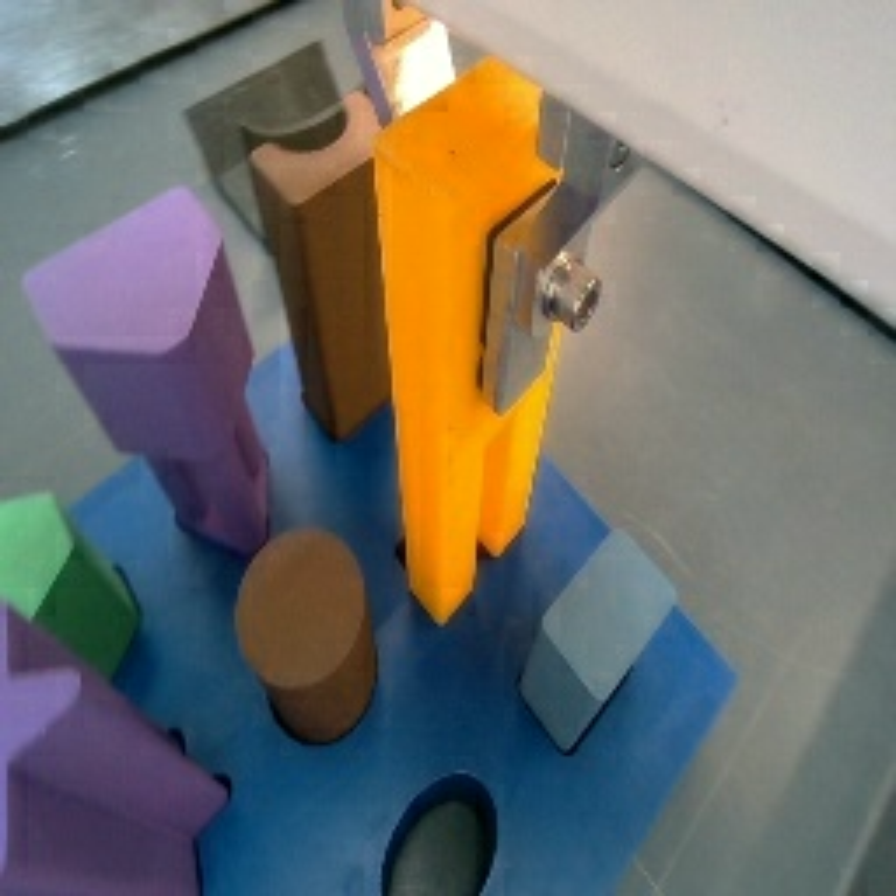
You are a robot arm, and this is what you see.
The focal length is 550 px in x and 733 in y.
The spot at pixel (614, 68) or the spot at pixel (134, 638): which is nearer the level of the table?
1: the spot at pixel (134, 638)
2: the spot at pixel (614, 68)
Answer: 1
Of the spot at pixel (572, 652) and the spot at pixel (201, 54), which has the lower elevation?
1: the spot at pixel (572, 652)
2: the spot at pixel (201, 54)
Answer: 2
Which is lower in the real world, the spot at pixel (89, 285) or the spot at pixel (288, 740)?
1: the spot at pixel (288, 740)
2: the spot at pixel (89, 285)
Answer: 1
